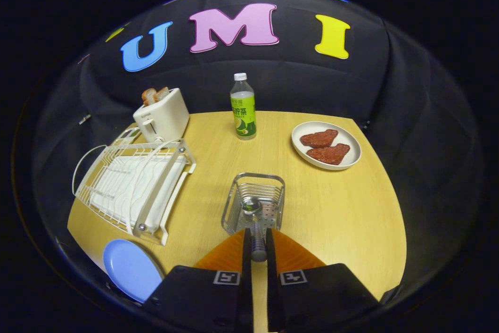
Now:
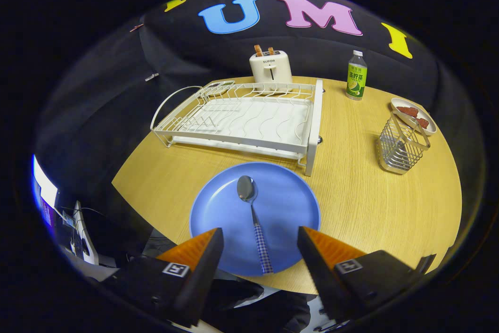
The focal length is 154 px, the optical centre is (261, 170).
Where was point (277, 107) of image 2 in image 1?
[153, 168]
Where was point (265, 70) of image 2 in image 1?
[145, 126]
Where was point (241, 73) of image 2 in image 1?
hidden
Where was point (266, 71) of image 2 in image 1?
[147, 127]
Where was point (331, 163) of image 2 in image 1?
[182, 234]
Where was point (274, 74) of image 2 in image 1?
[155, 127]
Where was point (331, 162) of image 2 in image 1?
[183, 232]
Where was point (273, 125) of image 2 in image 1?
[145, 191]
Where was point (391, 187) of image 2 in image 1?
hidden
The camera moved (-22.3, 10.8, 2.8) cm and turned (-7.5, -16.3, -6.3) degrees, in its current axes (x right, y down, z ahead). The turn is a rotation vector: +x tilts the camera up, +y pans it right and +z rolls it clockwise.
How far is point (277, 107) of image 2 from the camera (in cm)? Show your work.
In image 1: (153, 168)
Lens distortion: too large to triangulate
Depth by eye ≈ 39.0 cm
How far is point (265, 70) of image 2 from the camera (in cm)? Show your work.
In image 1: (145, 126)
Lens distortion: too large to triangulate
Depth by eye ≈ 36.2 cm
